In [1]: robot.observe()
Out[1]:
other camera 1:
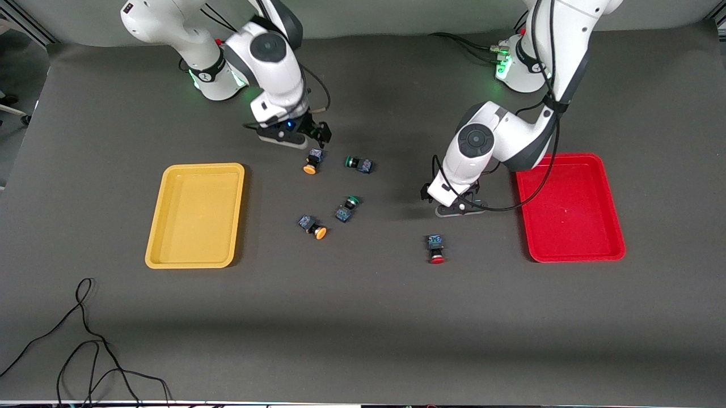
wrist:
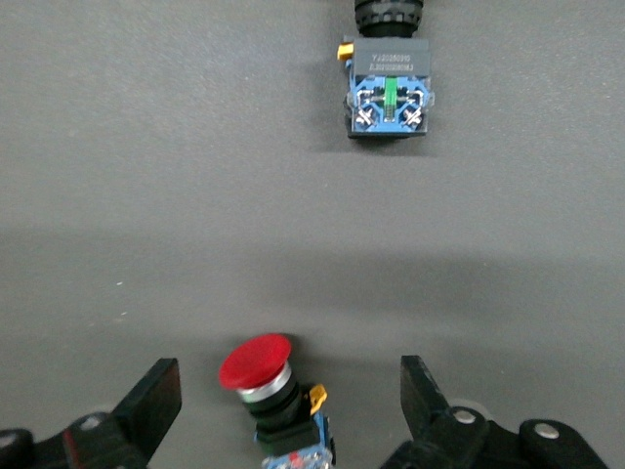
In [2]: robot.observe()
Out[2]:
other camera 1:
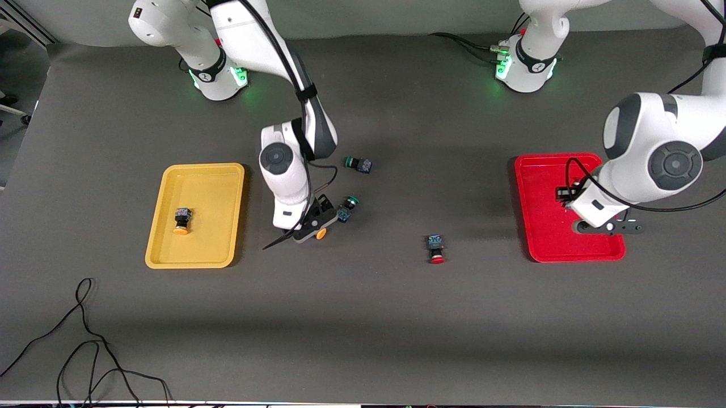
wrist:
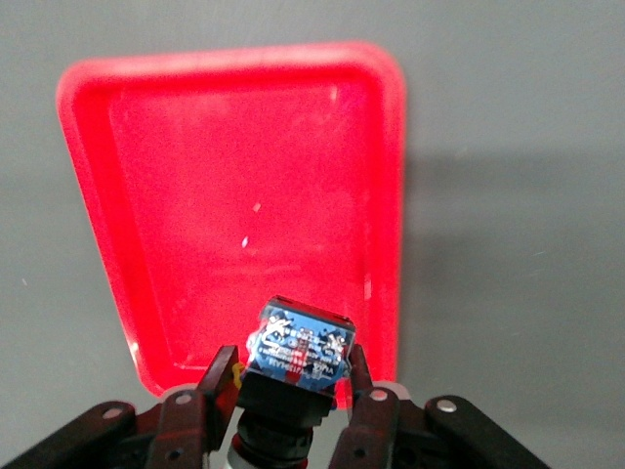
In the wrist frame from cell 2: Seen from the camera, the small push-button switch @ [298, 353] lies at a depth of 0.133m.
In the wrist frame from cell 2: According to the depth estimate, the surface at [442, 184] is 0.320m from the camera.
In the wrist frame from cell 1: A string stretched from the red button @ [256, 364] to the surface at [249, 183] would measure 0.092m.
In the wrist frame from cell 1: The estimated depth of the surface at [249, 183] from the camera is 0.194m.
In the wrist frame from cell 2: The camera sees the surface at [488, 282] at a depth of 0.351m.
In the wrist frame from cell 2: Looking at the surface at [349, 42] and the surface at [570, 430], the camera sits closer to the surface at [349, 42].
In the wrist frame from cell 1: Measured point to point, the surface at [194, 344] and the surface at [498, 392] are 0.175m apart.
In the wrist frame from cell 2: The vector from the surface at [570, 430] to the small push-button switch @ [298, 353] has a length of 0.432m.
